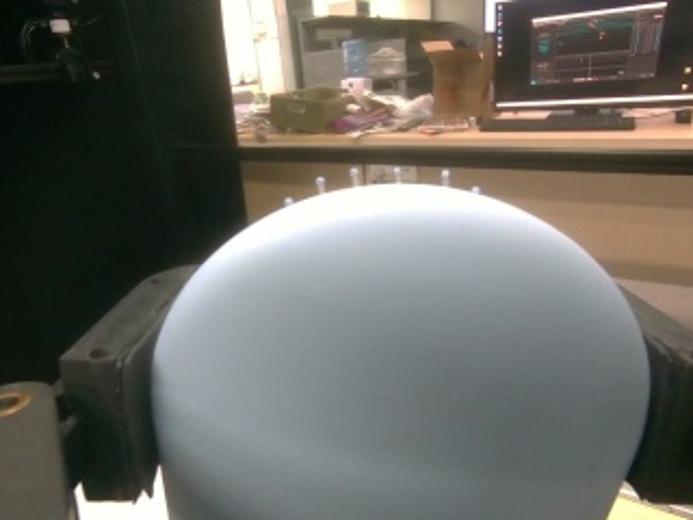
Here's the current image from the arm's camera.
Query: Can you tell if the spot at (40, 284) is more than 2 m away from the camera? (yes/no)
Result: no
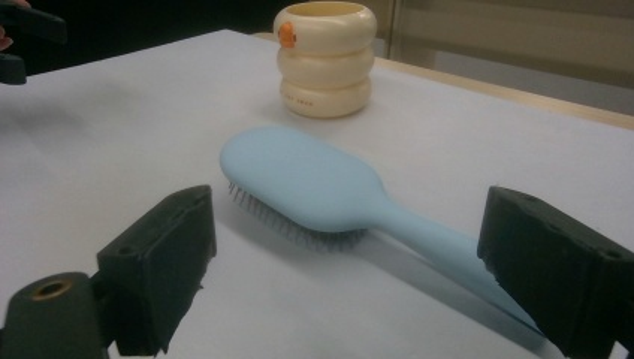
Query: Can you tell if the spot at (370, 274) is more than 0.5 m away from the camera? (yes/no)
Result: no
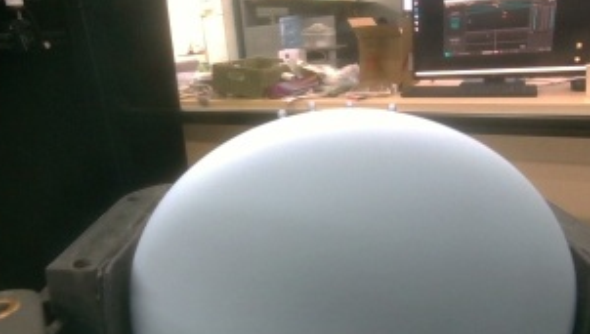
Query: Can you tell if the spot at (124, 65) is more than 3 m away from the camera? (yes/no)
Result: no
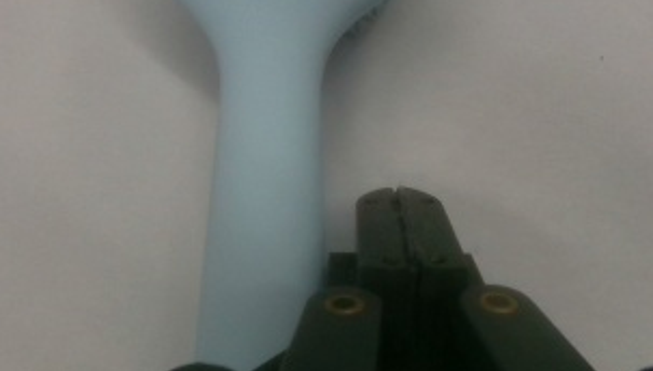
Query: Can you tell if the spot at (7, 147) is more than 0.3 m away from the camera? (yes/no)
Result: no
